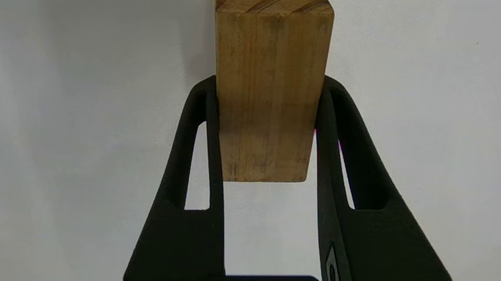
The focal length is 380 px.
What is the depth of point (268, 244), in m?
0.24
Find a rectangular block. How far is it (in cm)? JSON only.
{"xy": [269, 68], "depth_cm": 11.5}
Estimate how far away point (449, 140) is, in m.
0.23
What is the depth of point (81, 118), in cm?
18.1
